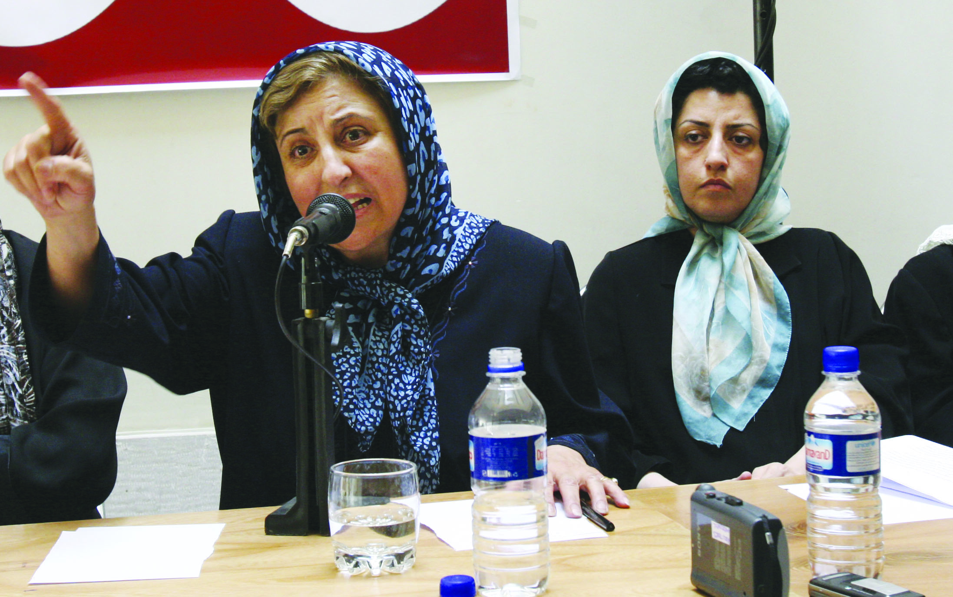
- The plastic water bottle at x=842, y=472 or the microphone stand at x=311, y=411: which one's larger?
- The microphone stand, in real size.
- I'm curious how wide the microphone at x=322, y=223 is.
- Something like 0.044 m.
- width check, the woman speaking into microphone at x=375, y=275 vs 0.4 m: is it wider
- Yes.
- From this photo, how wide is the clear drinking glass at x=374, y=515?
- Probably around 0.080 m.
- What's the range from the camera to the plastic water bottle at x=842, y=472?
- 0.997 m from the camera.
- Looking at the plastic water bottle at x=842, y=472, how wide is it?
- About 0.062 m, judging by the image.
